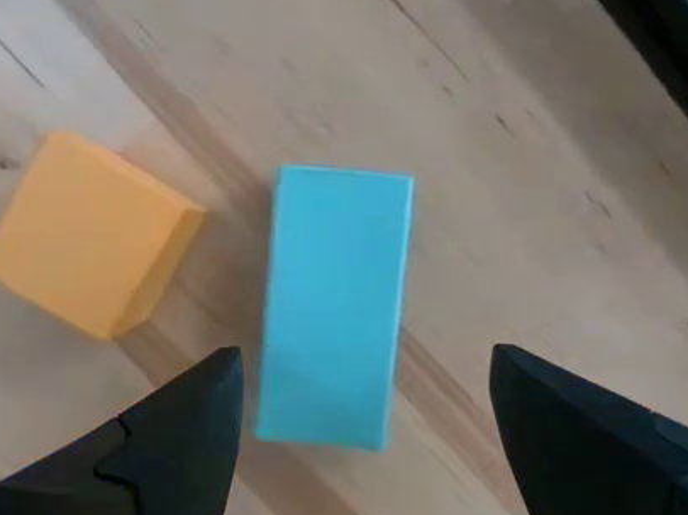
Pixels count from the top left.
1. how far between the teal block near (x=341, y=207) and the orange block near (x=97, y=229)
1.9 inches
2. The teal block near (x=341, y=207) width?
1.1 inches
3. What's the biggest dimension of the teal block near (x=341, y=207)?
2.3 inches
